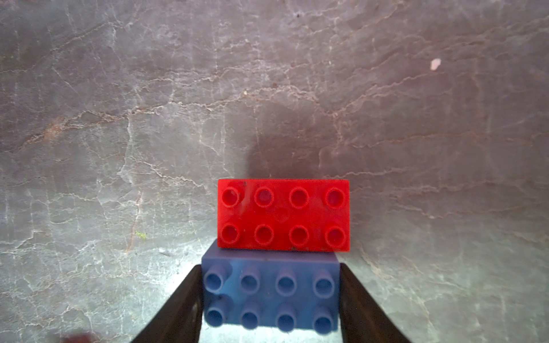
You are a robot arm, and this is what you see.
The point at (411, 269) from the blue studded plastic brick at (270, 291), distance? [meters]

0.098 m

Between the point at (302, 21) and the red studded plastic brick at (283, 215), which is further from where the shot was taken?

The point at (302, 21)

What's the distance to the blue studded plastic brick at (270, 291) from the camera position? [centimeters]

8.5 cm

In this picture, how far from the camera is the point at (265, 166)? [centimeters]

13.1 cm

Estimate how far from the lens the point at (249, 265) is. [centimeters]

8.6 cm

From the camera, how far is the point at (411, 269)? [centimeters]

12.3 cm

